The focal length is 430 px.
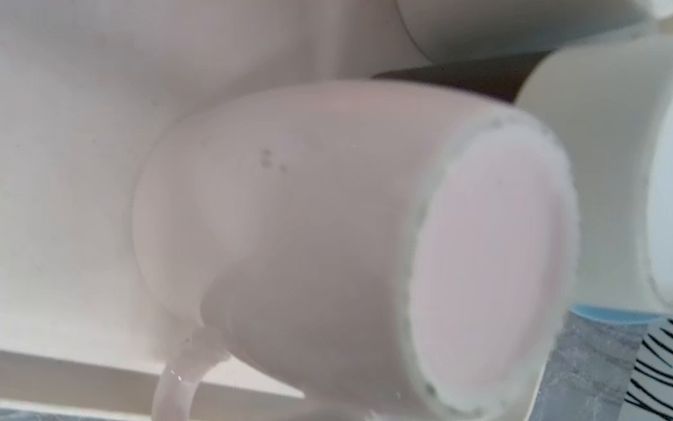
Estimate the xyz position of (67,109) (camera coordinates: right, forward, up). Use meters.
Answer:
(-0.083, 0.120, 0.030)

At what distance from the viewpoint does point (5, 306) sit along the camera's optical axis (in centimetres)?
11.0

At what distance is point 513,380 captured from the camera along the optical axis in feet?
0.301

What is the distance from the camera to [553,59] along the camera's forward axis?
144mm

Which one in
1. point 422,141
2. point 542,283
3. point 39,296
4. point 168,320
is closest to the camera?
point 422,141

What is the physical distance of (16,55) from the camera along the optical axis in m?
0.110

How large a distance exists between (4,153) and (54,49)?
33 millimetres

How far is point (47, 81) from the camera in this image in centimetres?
11.6

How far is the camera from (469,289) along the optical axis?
0.264ft

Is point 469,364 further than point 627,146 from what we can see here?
No

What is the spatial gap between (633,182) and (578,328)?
0.863 ft

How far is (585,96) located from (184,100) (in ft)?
0.373

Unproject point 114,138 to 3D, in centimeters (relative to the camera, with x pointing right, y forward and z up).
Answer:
(-7.3, 13.0, 2.3)

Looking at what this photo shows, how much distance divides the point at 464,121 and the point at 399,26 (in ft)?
0.481

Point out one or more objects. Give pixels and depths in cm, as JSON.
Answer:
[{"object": "mug", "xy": [322, 240], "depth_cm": 7.6}]

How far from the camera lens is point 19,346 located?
114mm

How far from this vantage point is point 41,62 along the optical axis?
11.5cm

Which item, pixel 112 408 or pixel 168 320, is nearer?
pixel 112 408
